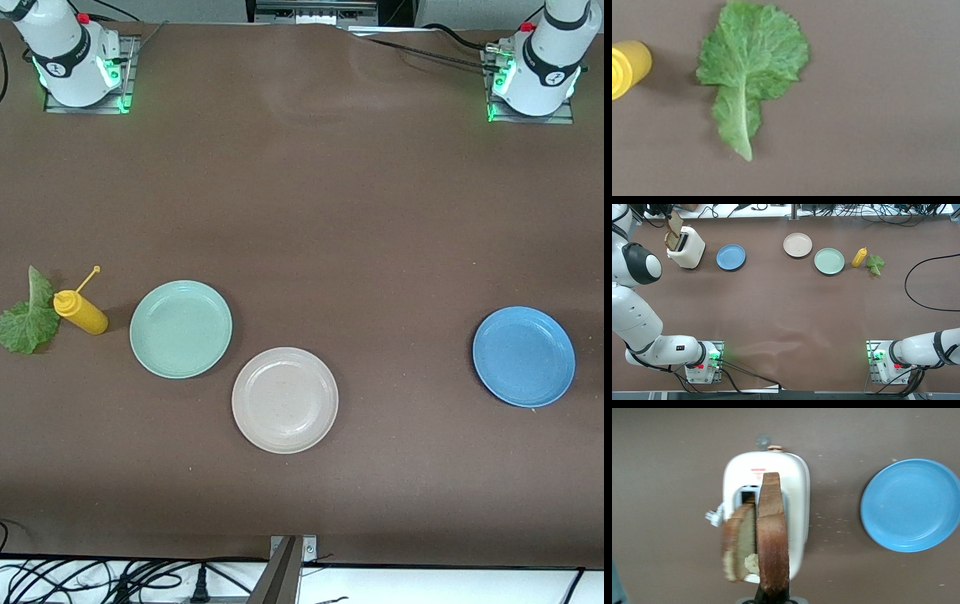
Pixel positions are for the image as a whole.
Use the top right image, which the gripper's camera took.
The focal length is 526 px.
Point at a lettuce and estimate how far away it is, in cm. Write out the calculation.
Position in the image: (752, 64)
Edge pixels: (715, 120), (779, 10)
Size in pixels = √((779 - 715)² + (120 - 10)²) = 127 px
Actual size ≈ 14.0 cm
Distance = focal length · actual size / size in pixels = 526 · 14.0 / 127 = 58.0 cm
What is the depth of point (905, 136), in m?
0.60
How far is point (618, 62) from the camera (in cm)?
44.6
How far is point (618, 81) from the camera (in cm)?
44.7
